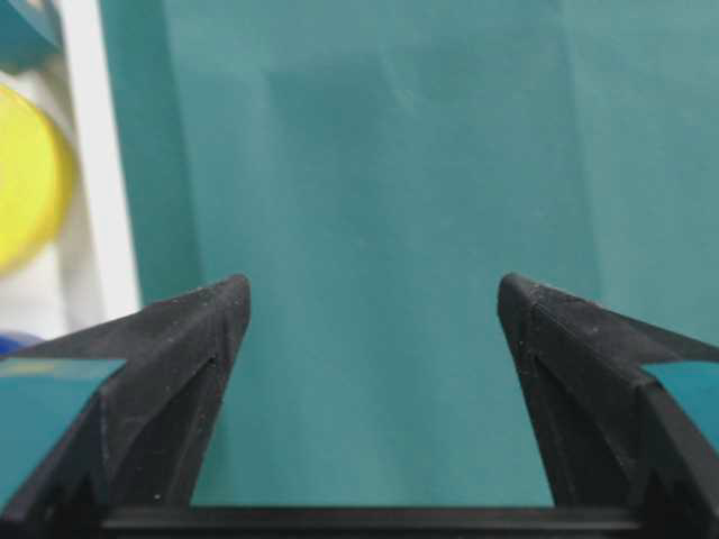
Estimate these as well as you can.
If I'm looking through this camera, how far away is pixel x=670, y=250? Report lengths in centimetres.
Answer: 24.8 cm
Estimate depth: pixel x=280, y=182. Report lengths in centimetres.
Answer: 25.9 cm
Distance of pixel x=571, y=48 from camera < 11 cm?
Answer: no
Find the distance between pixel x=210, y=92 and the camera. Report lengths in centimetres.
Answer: 26.3 cm
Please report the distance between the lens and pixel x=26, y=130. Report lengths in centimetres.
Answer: 24.4 cm
